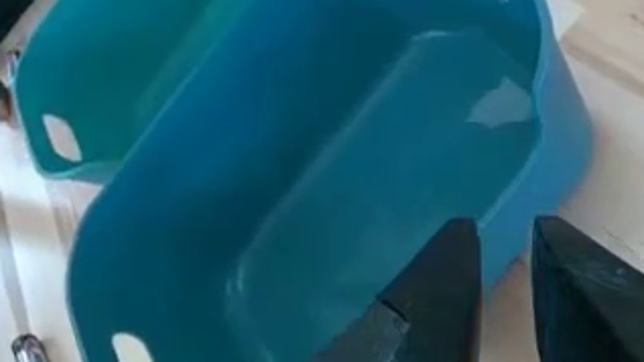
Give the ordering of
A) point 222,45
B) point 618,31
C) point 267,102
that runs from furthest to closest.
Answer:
point 267,102 → point 222,45 → point 618,31

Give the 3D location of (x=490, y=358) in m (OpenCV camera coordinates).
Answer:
(0.063, 0.066, 0.240)

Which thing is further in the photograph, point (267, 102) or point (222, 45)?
point (267, 102)

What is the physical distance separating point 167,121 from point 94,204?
4.7 centimetres

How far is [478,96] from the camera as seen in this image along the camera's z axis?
0.923 feet

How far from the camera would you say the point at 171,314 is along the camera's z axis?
0.313m

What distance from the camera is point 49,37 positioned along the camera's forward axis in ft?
1.375

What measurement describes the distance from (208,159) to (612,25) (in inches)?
7.34

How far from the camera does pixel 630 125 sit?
0.760 feet

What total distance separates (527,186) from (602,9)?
0.102m

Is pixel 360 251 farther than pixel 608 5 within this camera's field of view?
Yes

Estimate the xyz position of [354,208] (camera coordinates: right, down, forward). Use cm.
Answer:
(1.6, 1.2, 30.7)

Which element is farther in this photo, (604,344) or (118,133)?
(118,133)

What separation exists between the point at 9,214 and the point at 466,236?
0.527 m

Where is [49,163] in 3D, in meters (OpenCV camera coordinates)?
(-0.134, -0.010, 0.359)

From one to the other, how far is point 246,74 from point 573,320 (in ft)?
0.782

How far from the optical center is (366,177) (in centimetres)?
30.8

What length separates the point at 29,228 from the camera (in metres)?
0.521

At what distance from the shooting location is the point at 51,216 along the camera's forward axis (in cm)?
50.7

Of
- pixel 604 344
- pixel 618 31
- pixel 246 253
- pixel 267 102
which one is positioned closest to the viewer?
pixel 604 344

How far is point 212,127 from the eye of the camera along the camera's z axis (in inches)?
11.98

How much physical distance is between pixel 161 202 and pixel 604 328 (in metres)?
0.266

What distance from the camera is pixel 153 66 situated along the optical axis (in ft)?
1.494
